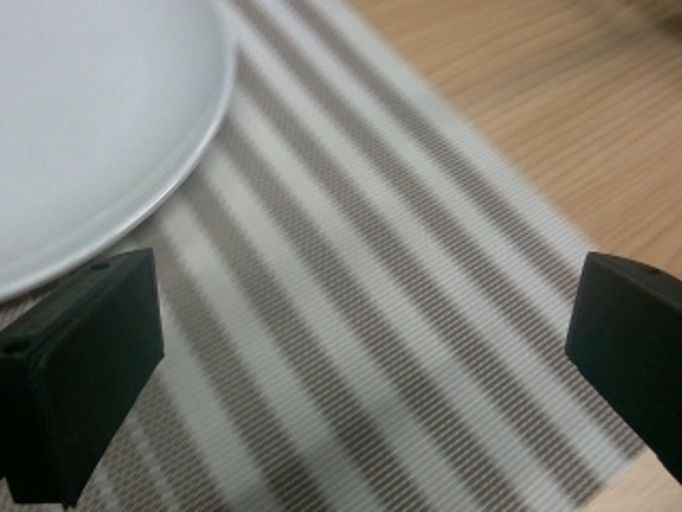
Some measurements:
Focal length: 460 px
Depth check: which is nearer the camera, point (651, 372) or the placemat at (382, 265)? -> point (651, 372)
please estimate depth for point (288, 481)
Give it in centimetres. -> 12.5 cm
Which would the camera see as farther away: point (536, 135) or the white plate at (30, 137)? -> point (536, 135)
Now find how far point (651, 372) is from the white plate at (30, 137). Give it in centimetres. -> 19.9 cm
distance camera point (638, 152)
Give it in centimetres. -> 19.9 cm
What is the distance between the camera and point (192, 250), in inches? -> 6.1 in
